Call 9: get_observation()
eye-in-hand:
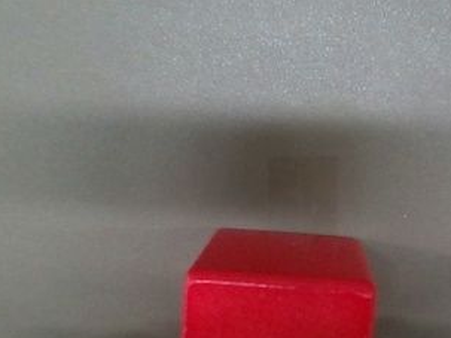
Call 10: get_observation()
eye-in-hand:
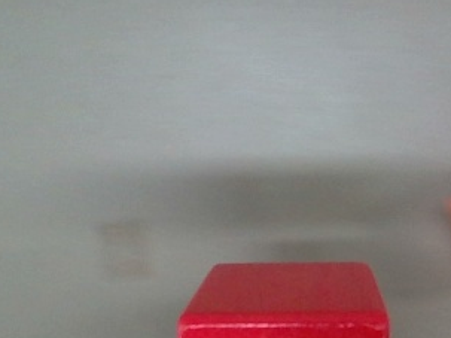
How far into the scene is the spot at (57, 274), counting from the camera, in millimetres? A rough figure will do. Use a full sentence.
The camera sees the spot at (57, 274) at a depth of 288 mm.
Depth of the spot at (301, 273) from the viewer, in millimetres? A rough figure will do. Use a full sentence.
The distance from the camera to the spot at (301, 273) is 166 mm.
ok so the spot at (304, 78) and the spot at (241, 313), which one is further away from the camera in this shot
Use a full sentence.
Ranking the spot at (304, 78) and the spot at (241, 313) by depth, the farther comes out as the spot at (304, 78).
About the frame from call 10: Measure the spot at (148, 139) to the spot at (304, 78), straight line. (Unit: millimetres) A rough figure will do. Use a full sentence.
The segment joining the spot at (148, 139) and the spot at (304, 78) has a length of 78 mm.
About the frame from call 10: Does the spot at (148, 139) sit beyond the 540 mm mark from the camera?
No
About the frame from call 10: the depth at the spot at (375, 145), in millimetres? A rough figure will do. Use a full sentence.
The z-distance from the camera to the spot at (375, 145) is 266 mm.
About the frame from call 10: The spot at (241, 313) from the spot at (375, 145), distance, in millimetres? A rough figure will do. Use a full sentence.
As the crow flies, the spot at (241, 313) to the spot at (375, 145) is 154 mm.
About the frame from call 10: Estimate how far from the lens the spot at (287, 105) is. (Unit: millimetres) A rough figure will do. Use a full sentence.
Looking through the camera, the spot at (287, 105) is about 269 mm away.
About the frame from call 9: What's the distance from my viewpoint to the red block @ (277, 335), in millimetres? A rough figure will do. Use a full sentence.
The scene depth at the red block @ (277, 335) is 132 mm.
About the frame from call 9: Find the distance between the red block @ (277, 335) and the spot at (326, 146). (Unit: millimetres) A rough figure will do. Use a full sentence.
The actual distance between the red block @ (277, 335) and the spot at (326, 146) is close to 66 mm.
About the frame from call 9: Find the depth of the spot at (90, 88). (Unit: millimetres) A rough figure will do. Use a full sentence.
The picture puts the spot at (90, 88) at a depth of 183 mm.
